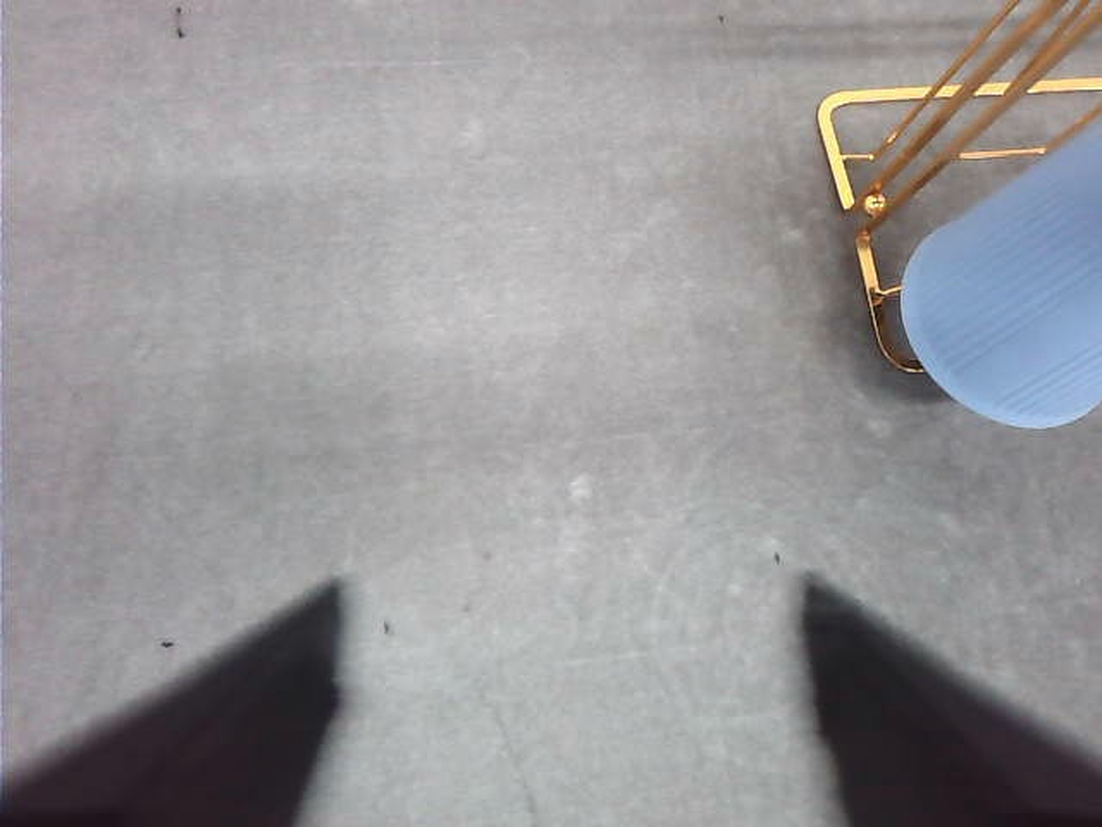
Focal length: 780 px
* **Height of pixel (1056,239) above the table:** 109 mm
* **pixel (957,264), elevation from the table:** 72 mm
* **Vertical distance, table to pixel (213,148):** 0 mm
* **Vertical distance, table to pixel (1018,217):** 97 mm
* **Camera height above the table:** 294 mm
